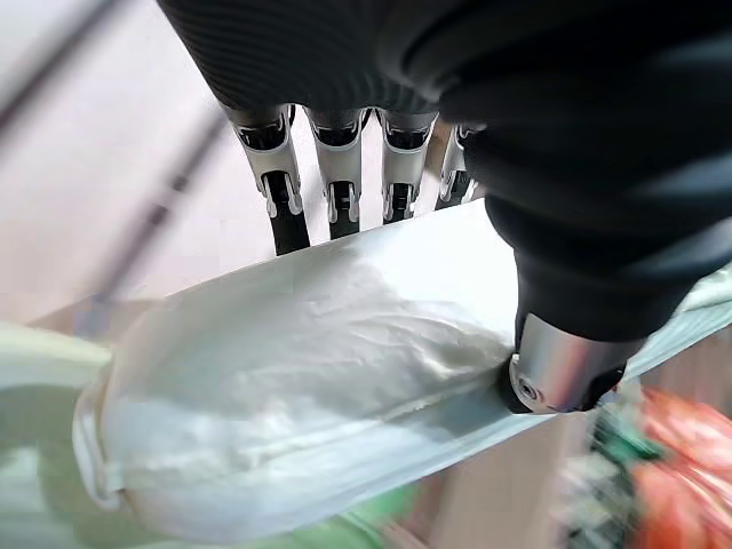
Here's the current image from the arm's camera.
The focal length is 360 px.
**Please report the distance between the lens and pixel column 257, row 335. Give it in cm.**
approx. 11.2 centimeters

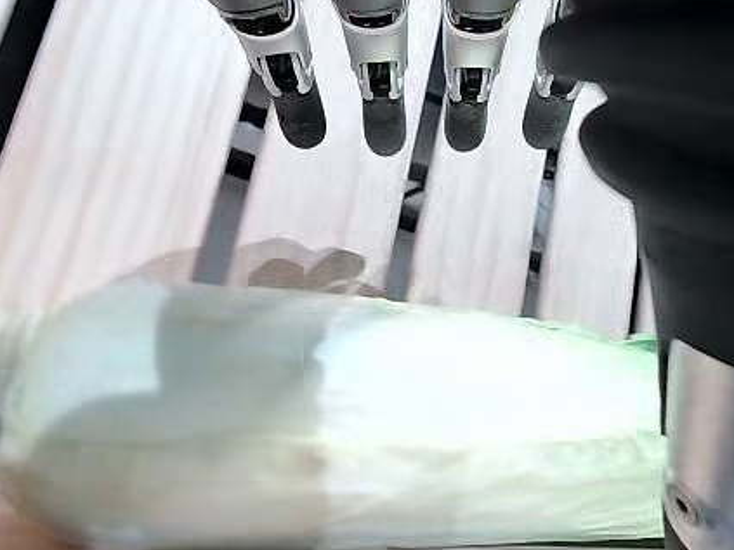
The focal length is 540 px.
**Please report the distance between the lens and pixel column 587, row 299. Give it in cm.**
approx. 27.8 centimeters

